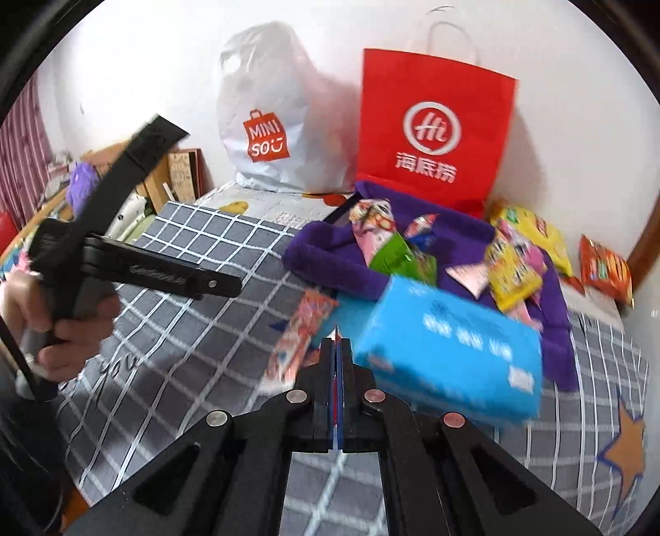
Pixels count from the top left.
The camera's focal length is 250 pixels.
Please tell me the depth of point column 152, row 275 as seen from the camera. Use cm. roughly 11.5 cm
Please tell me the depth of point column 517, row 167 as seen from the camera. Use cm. roughly 35.8 cm
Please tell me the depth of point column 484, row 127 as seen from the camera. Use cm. roughly 26.5 cm
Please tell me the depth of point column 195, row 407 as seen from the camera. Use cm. roughly 17.0 cm
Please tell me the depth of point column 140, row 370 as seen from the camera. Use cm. roughly 18.6 cm
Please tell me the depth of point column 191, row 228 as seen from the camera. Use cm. roughly 35.0 cm
